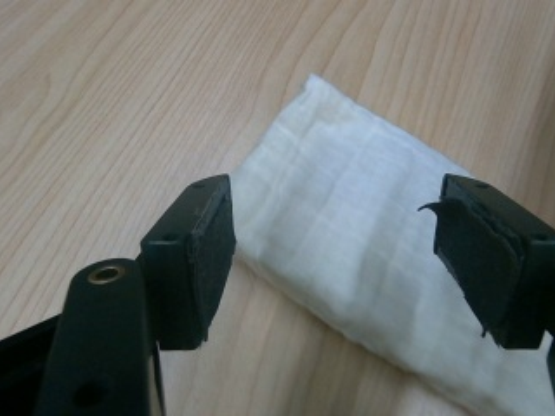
Of the spot at (186,37) and the spot at (495,134), the camera is closer to the spot at (495,134).
The distance between the lens and the spot at (104,89) is 7 in.
From the viewpoint of this photo, the spot at (319,71) is 7 in away.
The z-distance from the camera to the spot at (113,293) is 3 in.
Looking at the spot at (309,271) and the spot at (311,84), the camera sits closer to the spot at (309,271).
